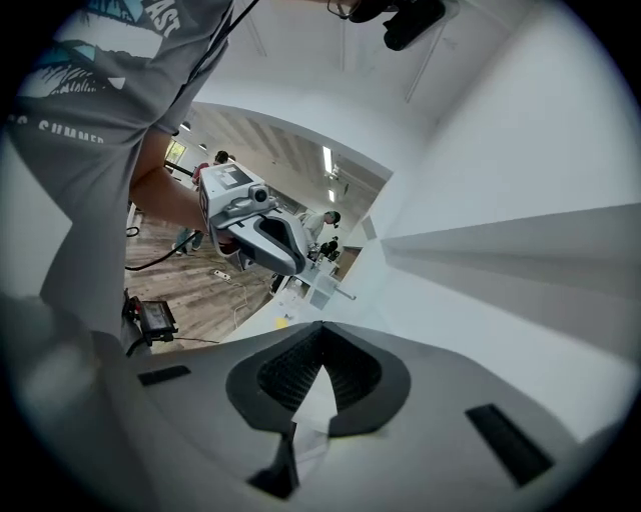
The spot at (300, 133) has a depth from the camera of 143.8 cm.
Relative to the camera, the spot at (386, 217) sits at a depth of 117.6 cm.
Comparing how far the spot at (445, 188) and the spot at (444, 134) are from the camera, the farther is the spot at (444, 134).
